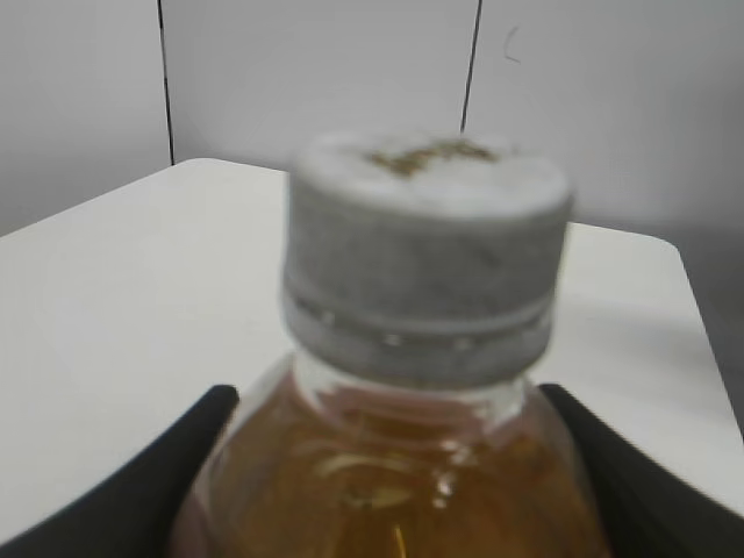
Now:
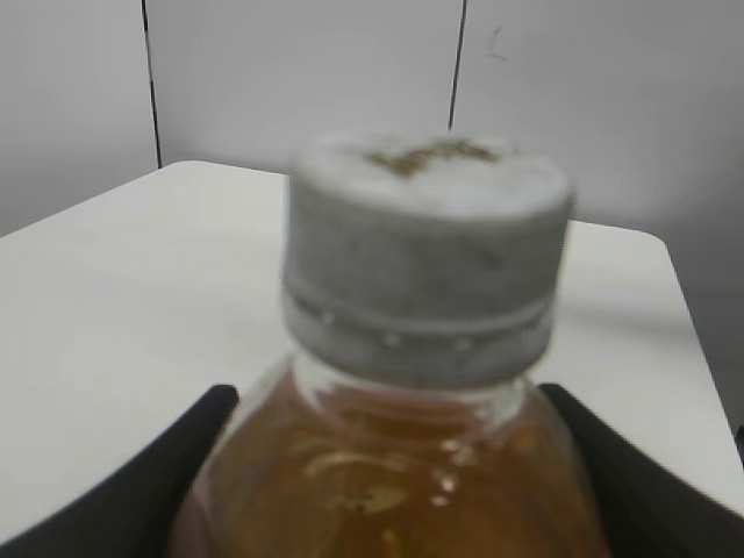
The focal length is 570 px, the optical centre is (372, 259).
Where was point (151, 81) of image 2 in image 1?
[165, 79]
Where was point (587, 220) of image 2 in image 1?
[599, 224]
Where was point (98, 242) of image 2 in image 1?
[108, 237]
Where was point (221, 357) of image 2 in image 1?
[227, 355]
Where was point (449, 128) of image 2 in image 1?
[461, 128]
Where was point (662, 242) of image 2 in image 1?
[675, 248]
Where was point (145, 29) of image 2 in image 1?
[161, 27]
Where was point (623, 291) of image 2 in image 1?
[634, 297]
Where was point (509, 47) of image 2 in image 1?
[523, 48]
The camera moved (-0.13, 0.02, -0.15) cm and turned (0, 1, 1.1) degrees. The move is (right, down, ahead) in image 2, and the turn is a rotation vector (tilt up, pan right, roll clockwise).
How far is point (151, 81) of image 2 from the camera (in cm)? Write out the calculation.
Match in image 1: (165, 79)
Lens distortion: small
Without the rotation = (165, 79) rotated by (0, -1, -1.1) degrees = (150, 82)
Disparity in x = 150 − 151 = -1 px, too small to triangulate
Estimated depth ≈ 57.9 cm
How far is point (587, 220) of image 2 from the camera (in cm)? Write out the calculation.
Match in image 1: (599, 224)
Lens distortion: small
Without the rotation = (599, 224) rotated by (0, -1, -1.1) degrees = (587, 220)
Disparity in x = 587 − 587 = 0 px, too small to triangulate
Estimated depth ≈ 50.9 cm
